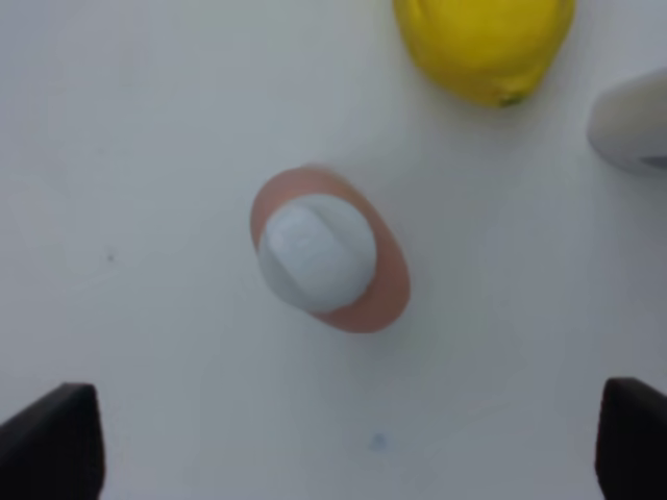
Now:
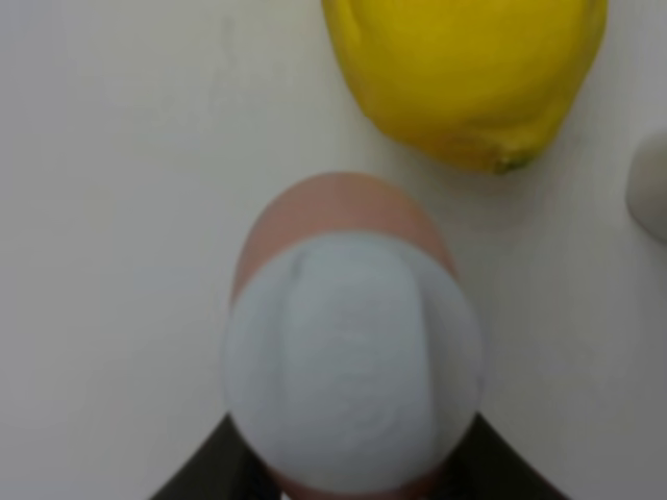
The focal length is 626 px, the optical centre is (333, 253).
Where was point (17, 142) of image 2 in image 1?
[170, 71]
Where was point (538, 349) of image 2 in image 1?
[519, 234]
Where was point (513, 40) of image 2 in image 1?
[514, 22]
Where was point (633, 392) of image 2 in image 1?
[581, 266]
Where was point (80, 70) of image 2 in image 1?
[217, 22]
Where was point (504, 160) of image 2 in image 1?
[505, 97]
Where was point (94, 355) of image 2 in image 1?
[215, 223]
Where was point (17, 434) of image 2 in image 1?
[159, 275]
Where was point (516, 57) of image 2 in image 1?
[515, 32]
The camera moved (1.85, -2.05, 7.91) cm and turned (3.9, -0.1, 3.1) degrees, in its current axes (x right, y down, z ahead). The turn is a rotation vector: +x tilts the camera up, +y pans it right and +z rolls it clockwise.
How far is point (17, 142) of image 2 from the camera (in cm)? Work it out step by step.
Match in image 1: (170, 71)
Lens distortion: small
Corrected for the turn = (170, 71) rotated by (-3.9, 0.1, -3.1) degrees = (166, 125)
Disparity in x = 166 - 17 = 149 px
Pixels from centre = 166 - 333 = -167 px
Depth = (focal length × move right - pixels from centre × move ahead) / disparity = (626 × 1.85 - (-167) × 7.91) / 149 = (1158.1 - (-1320.97)) / 149 = 2479.07 / 149 = 16.6 cm
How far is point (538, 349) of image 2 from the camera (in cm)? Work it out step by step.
Match in image 1: (519, 234)
Lens distortion: small
Corrected for the turn = (519, 234) rotated by (-3.9, 0.1, -3.1) degrees = (520, 267)
Disparity in y = 267 - 349 = -82 px
Pixels from centre = 267 - 253 = 14 px
Depth = (focal length × move down - pixels from centre × move ahead) / disparity = (626 × (-2.05) - 14 × 7.91) / (-82) = (-1283.3 - 110.74) / (-82) = -1394.04 / (-82) = 17.0 cm
